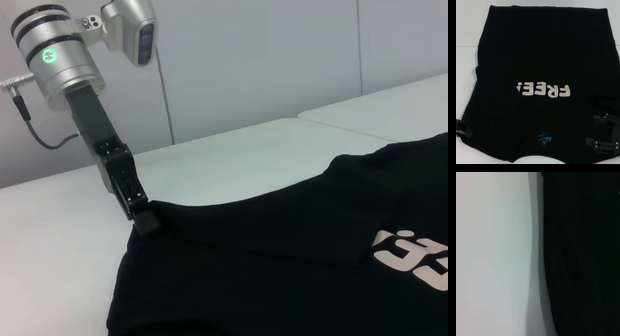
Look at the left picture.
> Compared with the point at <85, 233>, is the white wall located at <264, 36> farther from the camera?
yep
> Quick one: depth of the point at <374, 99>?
941 mm
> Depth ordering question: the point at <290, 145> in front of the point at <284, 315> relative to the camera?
nope
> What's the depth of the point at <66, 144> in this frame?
837 mm
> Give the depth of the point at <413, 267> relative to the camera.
379 mm
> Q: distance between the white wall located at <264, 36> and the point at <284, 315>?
650 mm
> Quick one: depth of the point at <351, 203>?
502 mm
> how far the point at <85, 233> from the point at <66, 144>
323 mm
